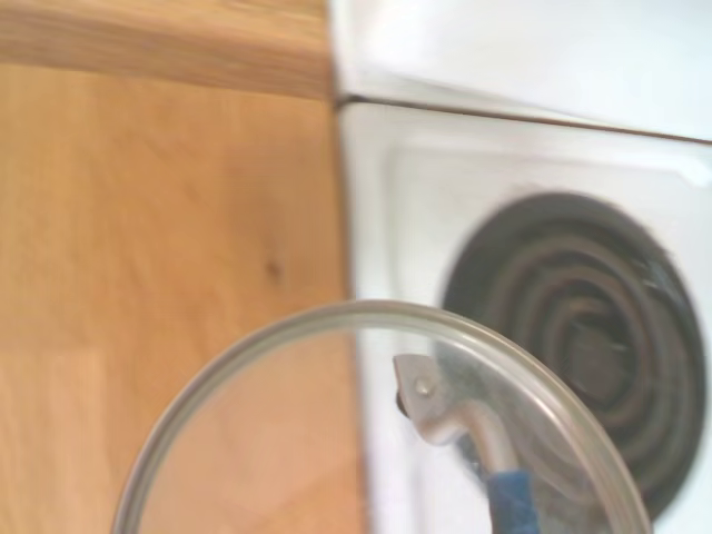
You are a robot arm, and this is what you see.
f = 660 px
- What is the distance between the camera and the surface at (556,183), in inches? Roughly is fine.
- That's 15in.
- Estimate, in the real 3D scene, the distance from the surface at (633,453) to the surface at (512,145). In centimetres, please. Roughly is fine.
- 19cm
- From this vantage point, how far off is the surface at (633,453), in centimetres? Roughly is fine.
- It's 37cm away.
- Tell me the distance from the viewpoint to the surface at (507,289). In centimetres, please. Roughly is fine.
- 36cm from the camera.
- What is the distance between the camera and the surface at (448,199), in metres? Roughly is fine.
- Maybe 0.35m.
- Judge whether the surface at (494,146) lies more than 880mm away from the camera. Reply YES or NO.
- NO
